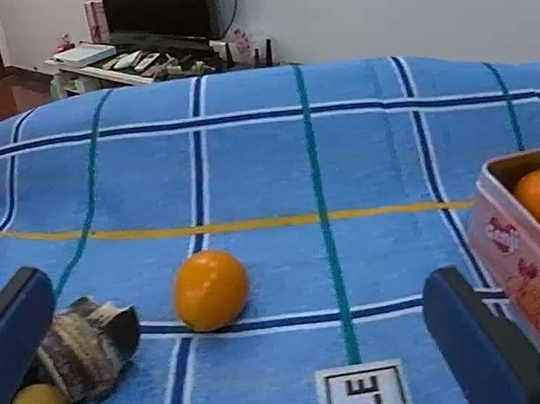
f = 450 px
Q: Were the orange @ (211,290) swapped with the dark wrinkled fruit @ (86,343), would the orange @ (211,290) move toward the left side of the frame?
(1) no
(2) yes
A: (2) yes
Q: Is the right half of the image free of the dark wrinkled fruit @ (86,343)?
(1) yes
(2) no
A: (1) yes
